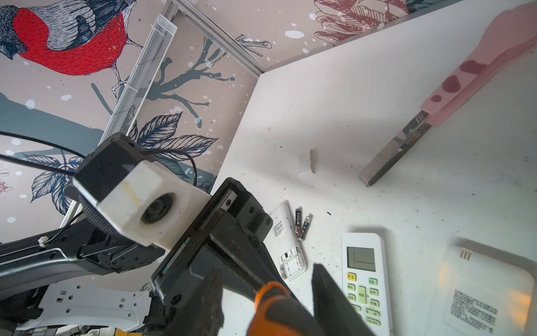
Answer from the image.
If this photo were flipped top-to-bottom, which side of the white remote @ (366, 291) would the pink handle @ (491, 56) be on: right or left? right
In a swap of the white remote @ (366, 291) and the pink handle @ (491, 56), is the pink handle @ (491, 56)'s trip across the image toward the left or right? left
